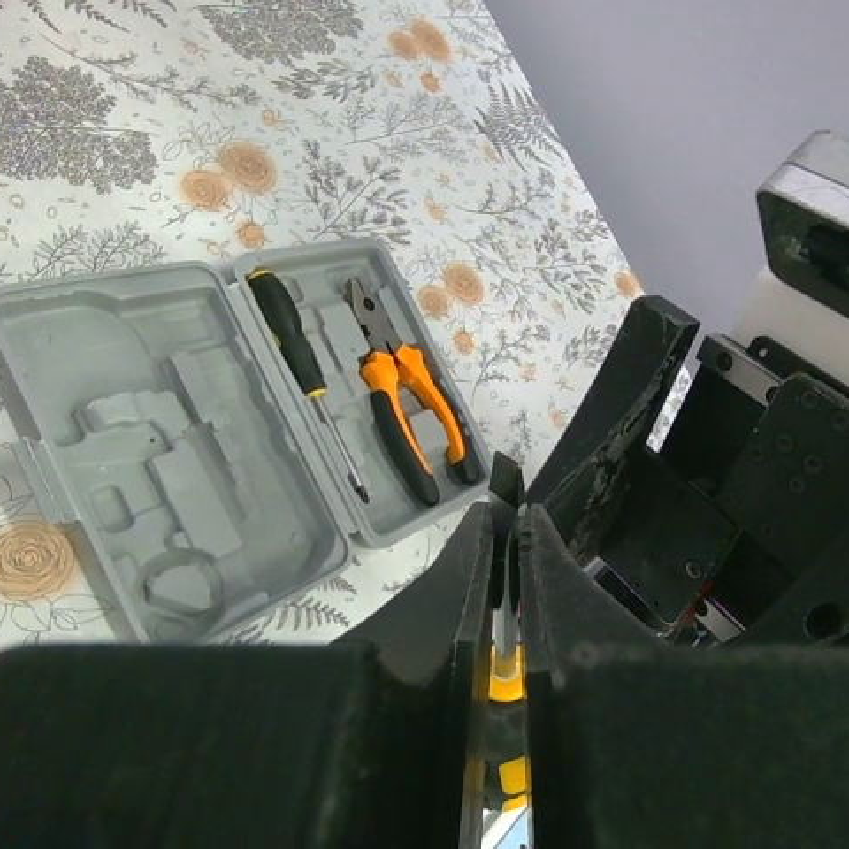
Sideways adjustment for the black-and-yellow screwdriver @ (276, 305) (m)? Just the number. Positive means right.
-0.145
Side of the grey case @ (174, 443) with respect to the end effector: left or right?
left
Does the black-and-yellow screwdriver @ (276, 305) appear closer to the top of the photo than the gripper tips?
yes
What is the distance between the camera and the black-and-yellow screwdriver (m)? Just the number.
0.418
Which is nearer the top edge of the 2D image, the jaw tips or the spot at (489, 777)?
the jaw tips
